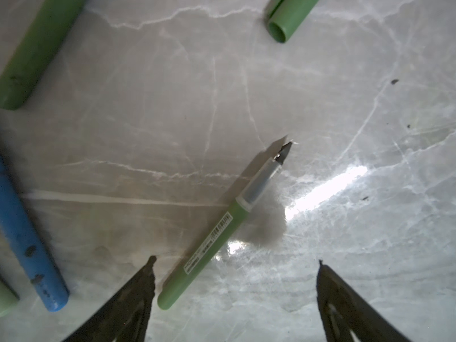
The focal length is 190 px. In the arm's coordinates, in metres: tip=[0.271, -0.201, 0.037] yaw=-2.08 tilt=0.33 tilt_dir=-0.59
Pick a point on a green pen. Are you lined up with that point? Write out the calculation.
Green pen: pixel (187, 271)
Going straight down, the gripper lands at: (232, 246)
Error right in the picture: about -0.027 m
Error up in the picture: about -0.009 m
Picture right, in the arm's axes = (cos(yaw), sin(yaw)) = (cos(-2.08), sin(-2.08)) = (-0.487, -0.873)
Picture up, in the arm's axes = (-sin(yaw), cos(yaw)) = (0.873, -0.487)
Move = error right * picture right + error up * picture up = -0.027 * (-0.487, -0.873) + (-0.009) * (0.873, -0.487) = (0.005, 0.028) m
New position = tip + move = (0.271, -0.201) + (0.005, 0.028) = (0.276, -0.173) m
Length of the move = sqrt(0.005^2 + 0.028^2) = 0.028 m
Lined up (within 0.02 m)? 0.028 >= 0.02, so no
